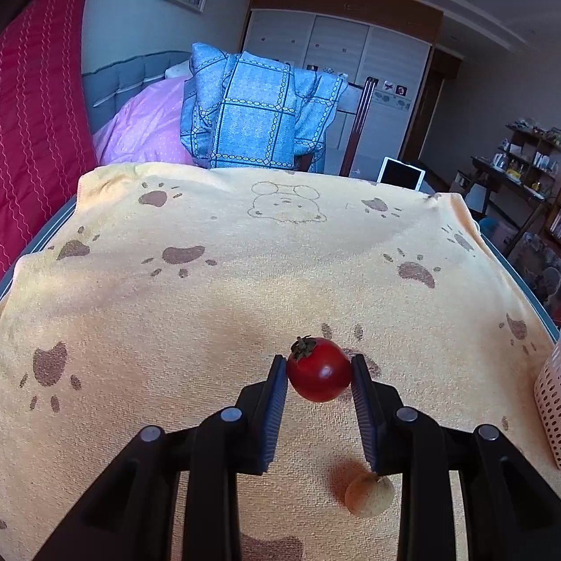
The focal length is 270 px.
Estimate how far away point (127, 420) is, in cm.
12.6
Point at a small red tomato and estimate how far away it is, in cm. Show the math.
Position in the image: (317, 367)
Endpoints: (315, 401), (322, 337)
Size in pixels = sqrt((322 - 315)^2 + (401 - 337)^2) = 64 px
Actual size: about 2.9 cm
Distance from the camera = focal length * actual size / size in pixels = 270 * 2.9 / 64 = 12.2 cm
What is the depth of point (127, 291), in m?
0.185
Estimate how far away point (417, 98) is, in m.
2.773
